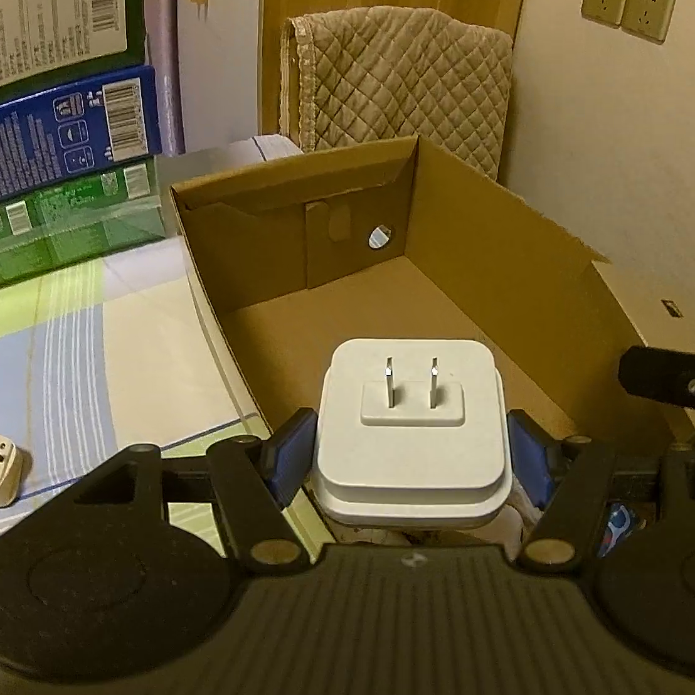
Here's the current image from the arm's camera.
Of the two, the open cardboard box and the quilted beige cover, the farther is the quilted beige cover.
The span of the white power adapter from edge to edge is 5 cm.
A string stretched from the open cardboard box at pixel (507, 283) to the checked tabletop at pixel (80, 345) would measure 36 cm.
For the white power adapter versus the checked tabletop, the deeper object is the checked tabletop.
